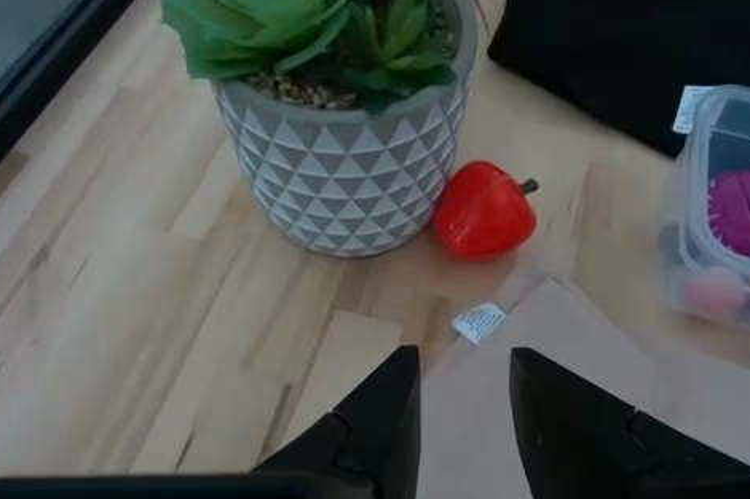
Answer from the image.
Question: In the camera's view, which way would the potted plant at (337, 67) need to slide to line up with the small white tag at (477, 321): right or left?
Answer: right

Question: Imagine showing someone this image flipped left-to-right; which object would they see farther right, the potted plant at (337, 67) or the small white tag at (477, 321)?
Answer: the potted plant

